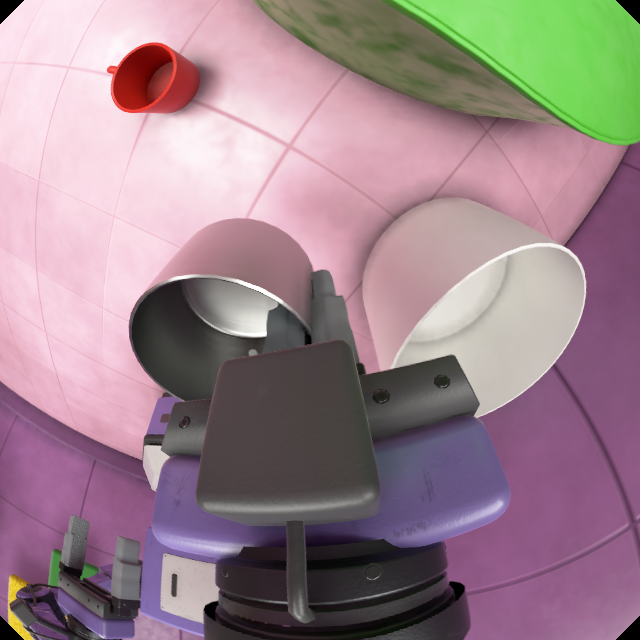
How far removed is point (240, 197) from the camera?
1.113 ft

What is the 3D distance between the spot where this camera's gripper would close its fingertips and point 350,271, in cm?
28.8

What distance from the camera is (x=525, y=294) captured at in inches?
15.11

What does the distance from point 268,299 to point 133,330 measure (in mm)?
97

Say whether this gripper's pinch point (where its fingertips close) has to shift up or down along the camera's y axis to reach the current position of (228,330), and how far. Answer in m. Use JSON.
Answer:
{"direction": "down", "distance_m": 0.025}

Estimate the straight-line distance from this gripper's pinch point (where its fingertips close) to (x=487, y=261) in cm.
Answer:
16.3

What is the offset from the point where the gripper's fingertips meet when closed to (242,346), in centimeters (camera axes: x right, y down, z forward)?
(-5.3, 3.7, 3.9)

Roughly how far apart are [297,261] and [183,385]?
0.104 meters

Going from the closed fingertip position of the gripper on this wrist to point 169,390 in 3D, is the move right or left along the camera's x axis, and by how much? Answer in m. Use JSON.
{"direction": "left", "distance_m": 0.083}

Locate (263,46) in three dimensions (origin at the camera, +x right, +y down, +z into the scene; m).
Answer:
(-0.073, -0.354, 0.201)

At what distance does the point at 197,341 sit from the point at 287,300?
108mm

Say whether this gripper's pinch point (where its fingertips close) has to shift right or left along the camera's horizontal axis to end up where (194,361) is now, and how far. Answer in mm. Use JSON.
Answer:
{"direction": "left", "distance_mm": 79}

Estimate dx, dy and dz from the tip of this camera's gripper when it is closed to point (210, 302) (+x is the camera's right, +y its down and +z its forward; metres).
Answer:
(-0.075, 0.003, 0.025)

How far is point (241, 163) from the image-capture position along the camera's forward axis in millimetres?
308

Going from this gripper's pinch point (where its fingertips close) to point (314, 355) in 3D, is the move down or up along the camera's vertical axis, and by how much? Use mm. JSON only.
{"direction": "down", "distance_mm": 24}

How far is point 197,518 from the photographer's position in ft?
0.153

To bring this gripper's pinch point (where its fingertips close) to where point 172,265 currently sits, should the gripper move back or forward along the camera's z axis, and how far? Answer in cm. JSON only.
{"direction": "back", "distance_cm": 5.7}

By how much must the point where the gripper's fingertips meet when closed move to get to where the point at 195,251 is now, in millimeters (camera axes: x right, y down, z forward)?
(-49, -14, -51)

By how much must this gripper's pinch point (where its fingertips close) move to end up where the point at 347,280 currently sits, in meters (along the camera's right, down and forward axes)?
(0.053, -0.051, 0.285)

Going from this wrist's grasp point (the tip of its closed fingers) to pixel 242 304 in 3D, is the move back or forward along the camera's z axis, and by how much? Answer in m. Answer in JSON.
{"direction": "forward", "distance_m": 0.028}
